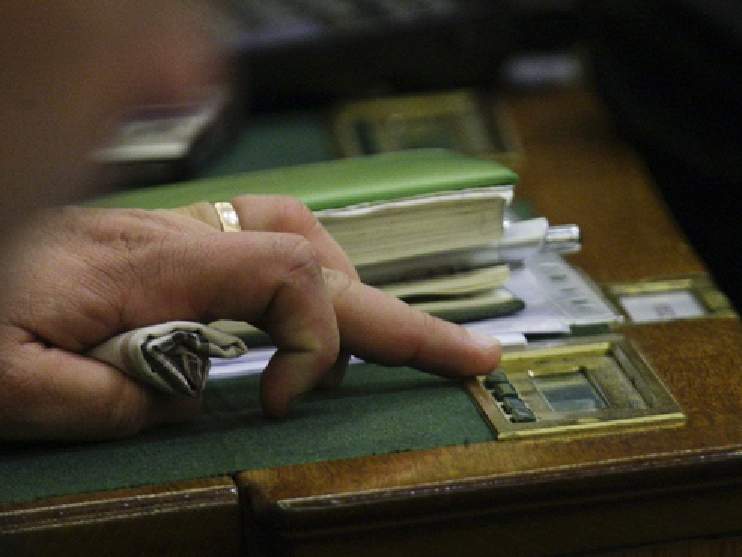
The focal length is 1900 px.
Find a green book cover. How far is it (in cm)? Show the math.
Position in the image: (330, 182)
Edges: (86, 203), (510, 170)
Size in the image = sqrt((510 - 86)^2 + (203 - 170)^2) = 425 px
Real size ≈ 19.3 cm
Depth = focal length * real size / size in the image = 1900 * 19.3 / 425 = 86.3 cm
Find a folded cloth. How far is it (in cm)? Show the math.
Position in the image: (169, 354)
Edges: (89, 356), (244, 353)
Size in the image = sqrt((244 - 89)^2 + (356 - 353)^2) = 155 px
Real size ≈ 5.7 cm
Depth = focal length * real size / size in the image = 1900 * 5.7 / 155 = 69.9 cm
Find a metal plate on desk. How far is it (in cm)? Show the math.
Position in the image: (574, 389)
Edges: (468, 392), (664, 387)
Size in the image = sqrt((664 - 468)^2 + (392 - 387)^2) = 196 px
Real size ≈ 7.9 cm
Depth = focal length * real size / size in the image = 1900 * 7.9 / 196 = 76.6 cm
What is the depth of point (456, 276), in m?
0.83
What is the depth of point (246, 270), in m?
0.71
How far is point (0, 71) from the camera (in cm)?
48.6
